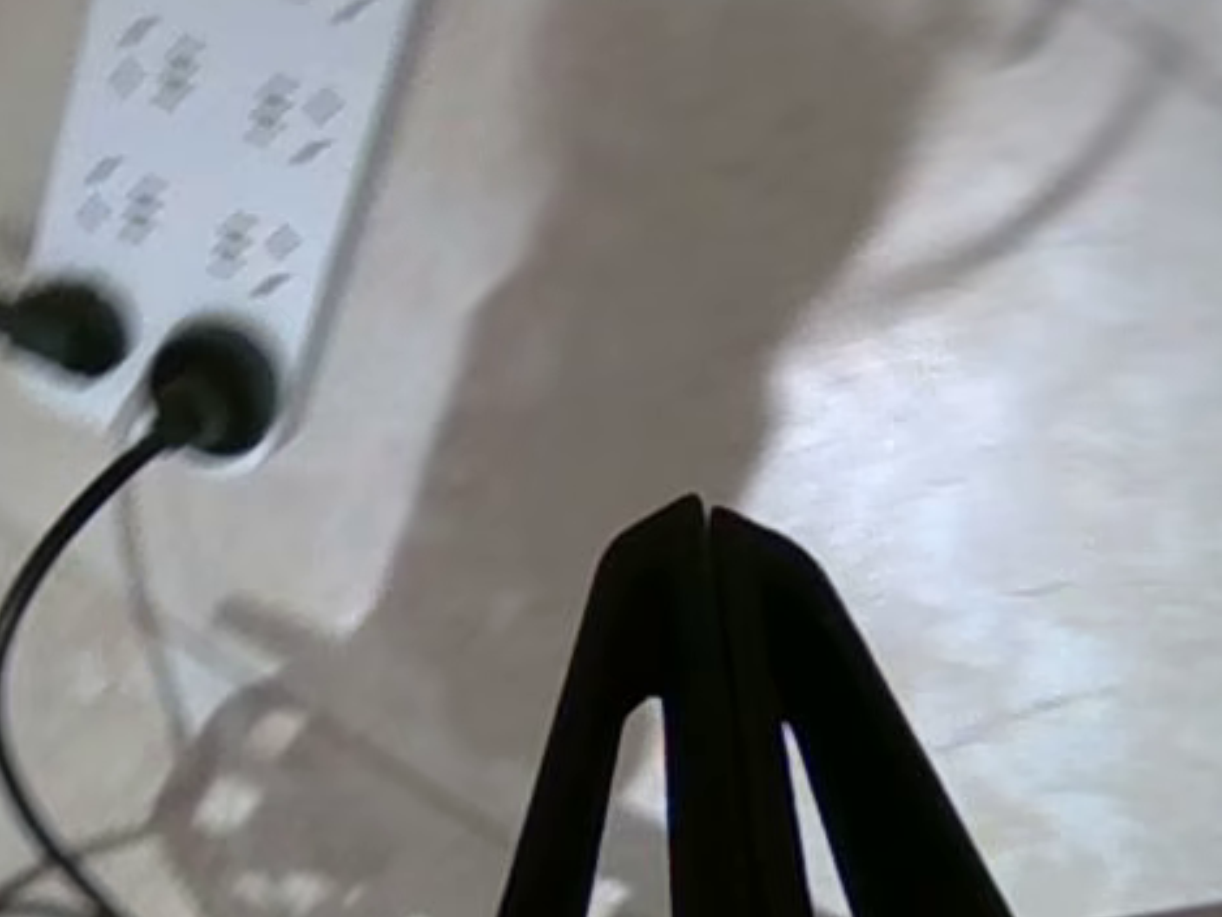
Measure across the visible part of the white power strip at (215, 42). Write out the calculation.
Actual size ≈ 8.7 cm
Opposite edges: (89, 12), (393, 85)
Apparent size = √((393 − 89)² + (85 − 12)²) = 313 px
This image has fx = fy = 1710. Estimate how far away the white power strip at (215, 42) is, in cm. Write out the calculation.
Distance = focal length × actual size ÷ apparent size = 1710 × 8.7 ÷ 313 = 47.5 cm
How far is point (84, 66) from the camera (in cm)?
47.8
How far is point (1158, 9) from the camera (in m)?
0.460
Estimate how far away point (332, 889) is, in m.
0.608
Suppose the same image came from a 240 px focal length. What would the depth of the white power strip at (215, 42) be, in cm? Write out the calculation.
Distance = focal length × actual size ÷ apparent size = 240 × 8.7 ÷ 313 = 6.7 cm
